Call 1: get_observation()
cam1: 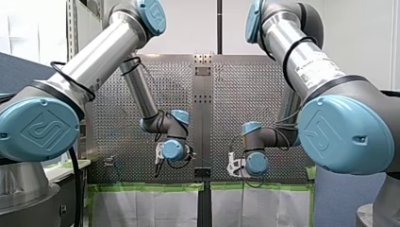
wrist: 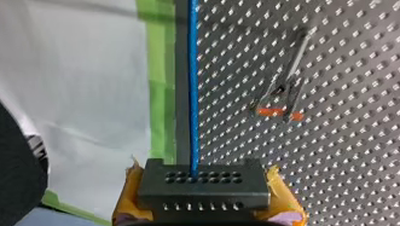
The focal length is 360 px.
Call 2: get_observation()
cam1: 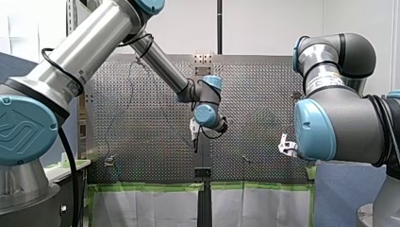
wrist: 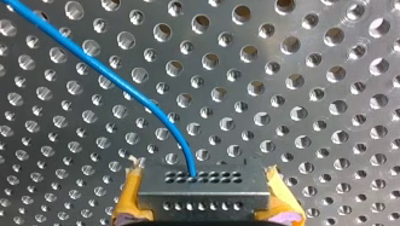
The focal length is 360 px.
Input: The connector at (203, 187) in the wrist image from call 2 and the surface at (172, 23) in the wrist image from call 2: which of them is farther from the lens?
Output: surface at (172, 23) in the wrist image from call 2
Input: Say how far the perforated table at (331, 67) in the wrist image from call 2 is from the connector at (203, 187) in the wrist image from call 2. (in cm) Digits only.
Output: 10.4
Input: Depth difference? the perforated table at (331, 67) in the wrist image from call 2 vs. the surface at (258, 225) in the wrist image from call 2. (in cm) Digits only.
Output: 9.9
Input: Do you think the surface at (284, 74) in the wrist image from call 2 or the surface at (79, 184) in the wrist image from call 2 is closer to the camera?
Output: surface at (284, 74) in the wrist image from call 2
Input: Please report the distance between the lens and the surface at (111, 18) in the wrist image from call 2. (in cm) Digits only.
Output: 18.5
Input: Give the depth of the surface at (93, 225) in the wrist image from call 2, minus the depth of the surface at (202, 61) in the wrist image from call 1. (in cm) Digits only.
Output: -17.7
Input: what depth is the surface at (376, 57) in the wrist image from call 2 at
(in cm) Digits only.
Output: 18.1
